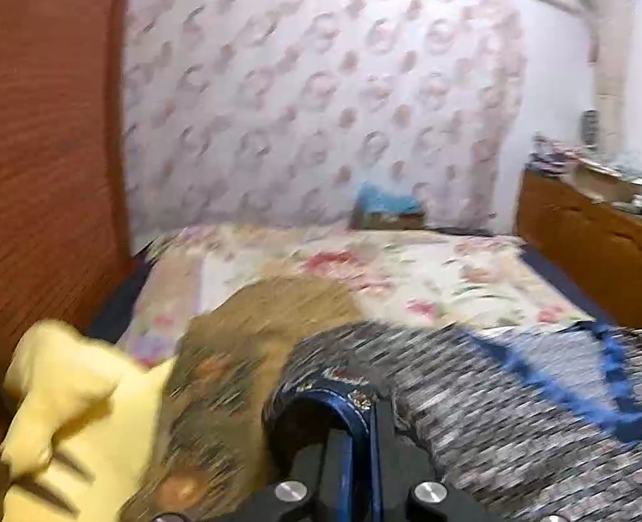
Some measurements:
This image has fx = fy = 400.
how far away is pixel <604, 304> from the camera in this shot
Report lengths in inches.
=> Depth: 58.0 in.
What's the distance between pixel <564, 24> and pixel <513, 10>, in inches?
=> Roughly 15.5 in.
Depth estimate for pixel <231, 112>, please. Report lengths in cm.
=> Estimated at 186.4 cm.
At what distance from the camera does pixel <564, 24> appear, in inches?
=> That's 69.5 in.
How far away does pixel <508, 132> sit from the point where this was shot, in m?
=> Pixel <508, 132> sits about 2.042 m away.
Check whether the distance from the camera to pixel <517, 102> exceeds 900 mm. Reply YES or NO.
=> YES
